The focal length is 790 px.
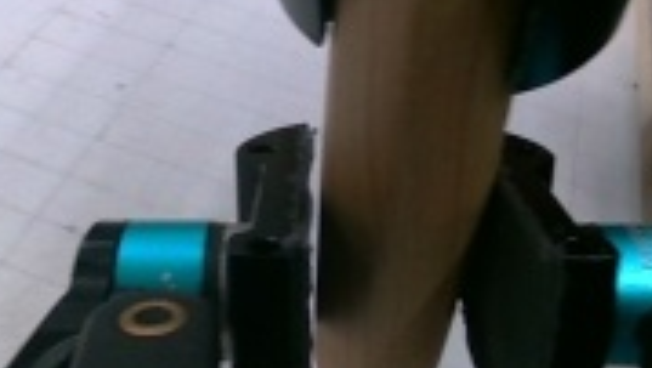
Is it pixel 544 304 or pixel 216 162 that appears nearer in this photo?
pixel 544 304

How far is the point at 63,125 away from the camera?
0.899 feet

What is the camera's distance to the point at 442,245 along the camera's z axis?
3.44 inches

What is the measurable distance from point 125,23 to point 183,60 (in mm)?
32

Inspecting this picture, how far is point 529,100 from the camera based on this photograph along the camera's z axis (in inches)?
13.21

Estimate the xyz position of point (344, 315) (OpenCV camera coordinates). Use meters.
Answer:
(0.002, 0.015, 0.093)

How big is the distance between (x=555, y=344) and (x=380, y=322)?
0.075ft

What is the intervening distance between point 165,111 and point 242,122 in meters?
0.028

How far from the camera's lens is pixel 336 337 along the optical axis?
0.096 m

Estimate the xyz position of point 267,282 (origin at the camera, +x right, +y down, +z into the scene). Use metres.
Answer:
(-0.006, 0.009, 0.076)

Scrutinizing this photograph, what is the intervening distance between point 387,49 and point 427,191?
0.017 m

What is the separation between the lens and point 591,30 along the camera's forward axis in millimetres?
77

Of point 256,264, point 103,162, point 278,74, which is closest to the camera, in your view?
point 256,264

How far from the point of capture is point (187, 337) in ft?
0.223

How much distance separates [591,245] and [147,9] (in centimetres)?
28.3

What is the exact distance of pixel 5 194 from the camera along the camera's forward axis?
24.9 centimetres

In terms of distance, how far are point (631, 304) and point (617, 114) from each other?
0.924 ft

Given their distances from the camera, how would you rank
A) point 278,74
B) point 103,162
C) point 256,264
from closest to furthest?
point 256,264 < point 103,162 < point 278,74

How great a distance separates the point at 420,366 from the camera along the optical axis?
3.83 inches

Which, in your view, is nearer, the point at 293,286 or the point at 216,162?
the point at 293,286

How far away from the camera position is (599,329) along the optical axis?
0.076 m

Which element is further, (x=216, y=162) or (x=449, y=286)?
(x=216, y=162)

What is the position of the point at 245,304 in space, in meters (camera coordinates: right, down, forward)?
(-0.008, 0.011, 0.076)
